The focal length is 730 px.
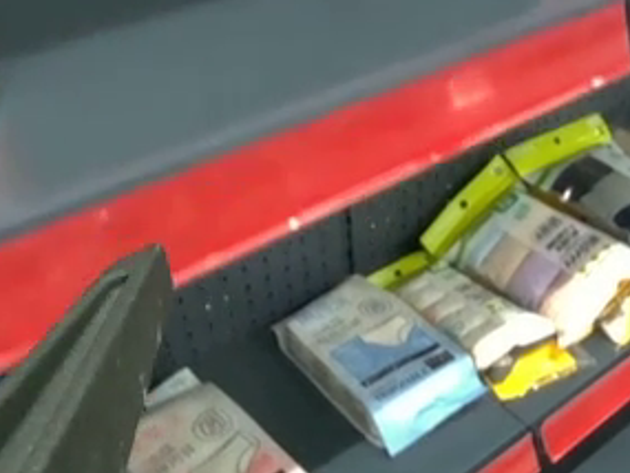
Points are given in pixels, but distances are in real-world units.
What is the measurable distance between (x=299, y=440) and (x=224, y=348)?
0.512 ft

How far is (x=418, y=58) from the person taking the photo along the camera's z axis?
34.9 cm

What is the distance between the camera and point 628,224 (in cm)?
76.1

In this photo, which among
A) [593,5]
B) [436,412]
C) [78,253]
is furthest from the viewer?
[436,412]

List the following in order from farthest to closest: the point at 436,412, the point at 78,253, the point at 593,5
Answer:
the point at 436,412 → the point at 593,5 → the point at 78,253

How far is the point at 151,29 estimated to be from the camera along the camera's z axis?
41.2cm

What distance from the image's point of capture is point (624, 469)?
1063 mm

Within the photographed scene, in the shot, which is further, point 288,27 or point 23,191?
point 288,27

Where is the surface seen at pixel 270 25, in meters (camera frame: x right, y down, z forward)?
(-0.022, -0.111, 0.402)

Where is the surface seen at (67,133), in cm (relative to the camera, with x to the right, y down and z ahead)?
(-10.2, -4.2, 32.0)

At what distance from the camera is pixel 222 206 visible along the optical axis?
1.017ft

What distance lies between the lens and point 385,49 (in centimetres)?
35.9

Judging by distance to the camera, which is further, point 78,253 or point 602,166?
point 602,166

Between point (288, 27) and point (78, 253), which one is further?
point (288, 27)

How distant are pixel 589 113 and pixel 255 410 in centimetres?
59.9

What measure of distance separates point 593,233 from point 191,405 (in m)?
0.460

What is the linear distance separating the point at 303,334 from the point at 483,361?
18.9cm

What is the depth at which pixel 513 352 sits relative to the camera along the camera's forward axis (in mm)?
731

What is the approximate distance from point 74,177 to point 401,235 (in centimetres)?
64.1

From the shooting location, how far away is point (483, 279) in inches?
32.47

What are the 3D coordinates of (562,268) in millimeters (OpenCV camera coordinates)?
(268, 35, 759)

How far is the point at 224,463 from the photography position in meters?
0.636

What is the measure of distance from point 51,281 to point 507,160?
2.284 feet
